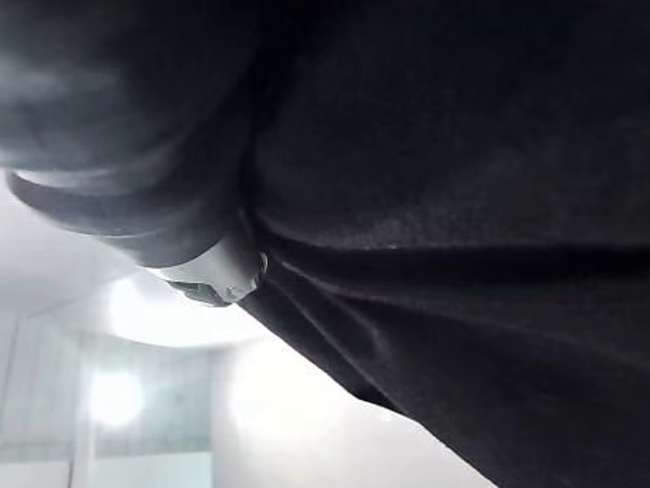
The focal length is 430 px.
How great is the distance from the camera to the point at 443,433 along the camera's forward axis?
96 millimetres

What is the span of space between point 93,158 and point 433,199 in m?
0.061

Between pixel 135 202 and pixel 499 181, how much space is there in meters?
0.068

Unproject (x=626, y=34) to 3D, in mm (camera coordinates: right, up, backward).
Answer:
(44, 31, -68)

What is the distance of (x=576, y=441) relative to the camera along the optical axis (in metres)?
0.080

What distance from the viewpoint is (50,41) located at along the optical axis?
0.069 meters

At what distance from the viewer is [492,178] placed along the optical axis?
0.080m

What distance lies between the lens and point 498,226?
66 mm

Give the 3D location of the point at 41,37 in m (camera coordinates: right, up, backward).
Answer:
(-0.046, 0.034, -0.065)

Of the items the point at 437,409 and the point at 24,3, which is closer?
the point at 24,3

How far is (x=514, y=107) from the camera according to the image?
0.080 m

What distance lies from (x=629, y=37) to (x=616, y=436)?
0.201 feet

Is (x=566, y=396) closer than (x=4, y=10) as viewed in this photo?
No

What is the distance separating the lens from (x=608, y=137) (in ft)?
0.243

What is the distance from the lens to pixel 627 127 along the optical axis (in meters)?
0.072

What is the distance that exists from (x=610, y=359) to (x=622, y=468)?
2.3 centimetres

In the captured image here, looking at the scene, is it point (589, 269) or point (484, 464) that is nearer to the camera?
point (589, 269)

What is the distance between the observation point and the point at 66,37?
7.4 cm

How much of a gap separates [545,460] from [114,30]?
0.116 meters

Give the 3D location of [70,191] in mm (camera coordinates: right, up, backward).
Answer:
(-51, 11, -81)
